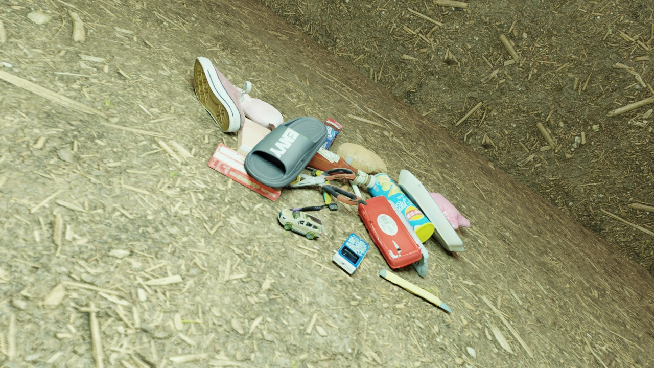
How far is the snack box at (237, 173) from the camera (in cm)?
95.1
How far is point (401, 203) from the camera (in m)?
1.181
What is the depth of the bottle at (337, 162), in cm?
120.2
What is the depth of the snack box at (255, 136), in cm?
110.2
